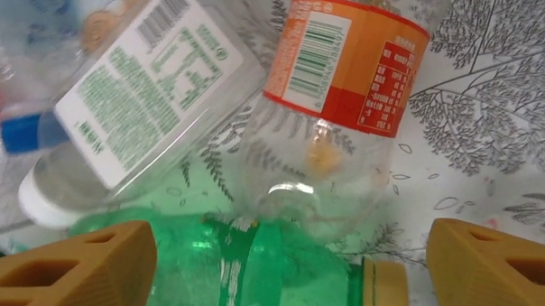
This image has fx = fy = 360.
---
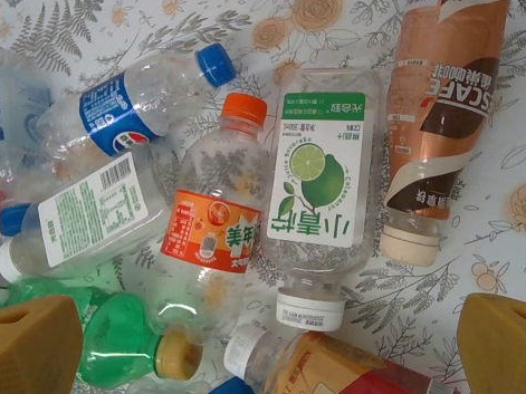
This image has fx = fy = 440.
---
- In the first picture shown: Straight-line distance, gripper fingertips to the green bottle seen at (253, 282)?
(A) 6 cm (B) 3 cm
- A
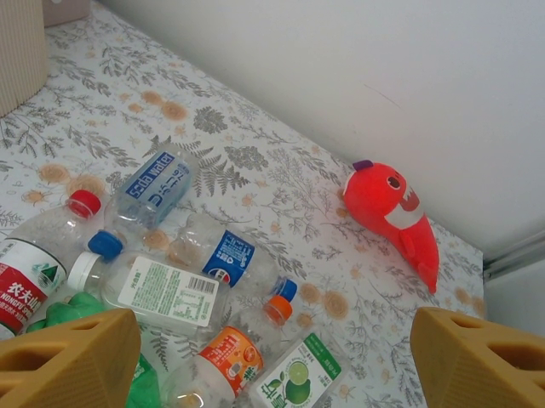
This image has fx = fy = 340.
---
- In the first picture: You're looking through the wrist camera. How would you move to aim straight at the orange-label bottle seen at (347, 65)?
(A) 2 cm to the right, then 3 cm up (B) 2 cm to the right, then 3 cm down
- A
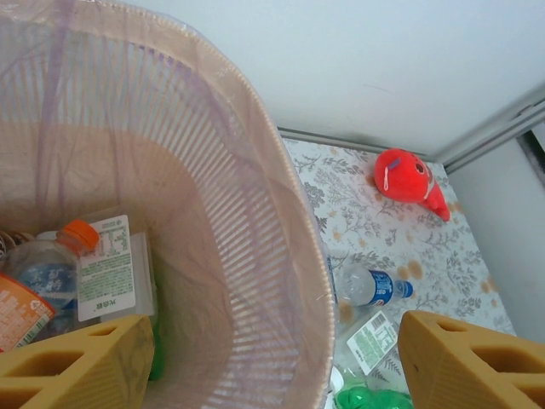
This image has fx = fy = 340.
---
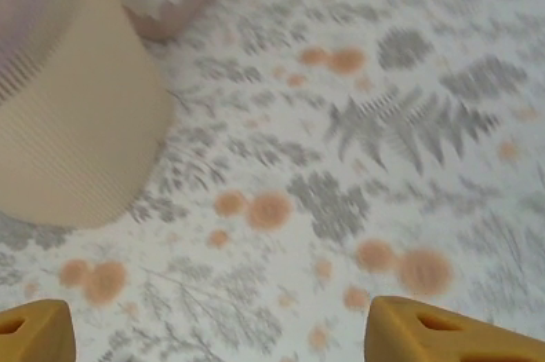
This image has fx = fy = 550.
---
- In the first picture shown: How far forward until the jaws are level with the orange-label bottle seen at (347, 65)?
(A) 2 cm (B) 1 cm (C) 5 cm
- C
